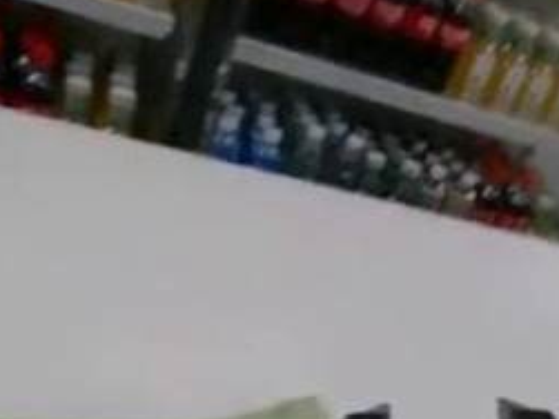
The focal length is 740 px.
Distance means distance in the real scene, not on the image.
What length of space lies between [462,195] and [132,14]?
2.358 ft

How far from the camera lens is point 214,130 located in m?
1.32

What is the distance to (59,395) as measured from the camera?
33.5 centimetres

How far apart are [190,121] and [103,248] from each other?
81.0 cm

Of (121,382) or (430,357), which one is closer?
(121,382)

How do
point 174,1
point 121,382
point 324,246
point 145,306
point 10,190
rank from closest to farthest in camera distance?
point 121,382 < point 145,306 < point 10,190 < point 324,246 < point 174,1

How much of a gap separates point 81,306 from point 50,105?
96.7cm

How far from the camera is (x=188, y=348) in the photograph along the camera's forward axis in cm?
38.9

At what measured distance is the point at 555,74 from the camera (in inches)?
57.04

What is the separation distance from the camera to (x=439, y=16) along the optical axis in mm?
1360

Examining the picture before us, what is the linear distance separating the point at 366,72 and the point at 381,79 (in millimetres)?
31

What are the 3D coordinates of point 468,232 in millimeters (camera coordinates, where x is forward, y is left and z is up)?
(651, -172, -21)

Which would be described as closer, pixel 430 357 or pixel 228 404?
pixel 228 404

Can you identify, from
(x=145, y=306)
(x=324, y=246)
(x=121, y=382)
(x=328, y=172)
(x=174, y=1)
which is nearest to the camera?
(x=121, y=382)

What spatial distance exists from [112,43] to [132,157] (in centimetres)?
97.5

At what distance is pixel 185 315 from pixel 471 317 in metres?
0.21

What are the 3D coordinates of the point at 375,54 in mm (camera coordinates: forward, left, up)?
(1380, -182, 288)

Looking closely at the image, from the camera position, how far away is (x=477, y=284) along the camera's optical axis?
56.6 cm

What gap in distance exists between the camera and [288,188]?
0.61m

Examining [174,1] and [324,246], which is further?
[174,1]

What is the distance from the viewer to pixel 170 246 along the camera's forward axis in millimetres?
472

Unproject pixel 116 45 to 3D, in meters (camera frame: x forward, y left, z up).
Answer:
(1.476, 0.298, 0.307)

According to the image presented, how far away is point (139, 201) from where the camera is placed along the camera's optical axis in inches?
20.04
